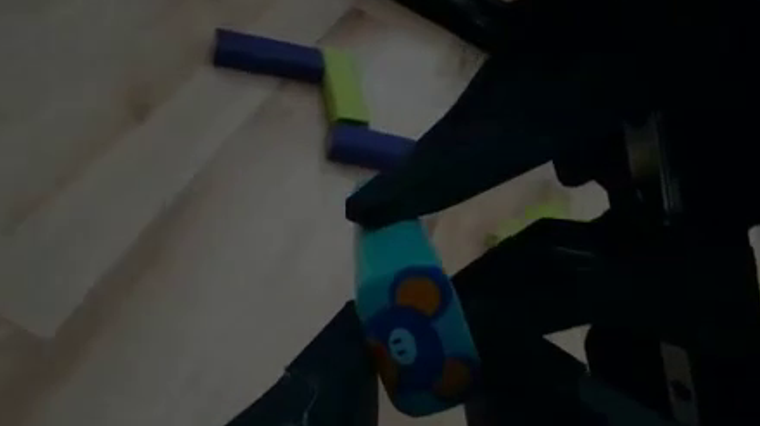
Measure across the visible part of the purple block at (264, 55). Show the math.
Real span ≈ 7.5 cm
Endpoints: (215, 46), (324, 66)
Apparent span = √((324 - 215)² + (66 - 46)²) = 111 px
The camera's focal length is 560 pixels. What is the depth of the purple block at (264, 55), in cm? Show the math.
Depth = focal length × real span / apparent span = 560 × 7.5 / 111 = 37.8 cm
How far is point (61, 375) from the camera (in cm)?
23.2
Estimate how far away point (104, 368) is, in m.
0.239
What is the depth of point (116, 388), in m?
0.236
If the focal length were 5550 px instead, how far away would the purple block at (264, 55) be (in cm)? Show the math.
Depth = focal length × real span / apparent span = 5550 × 7.5 / 111 = 375.0 cm
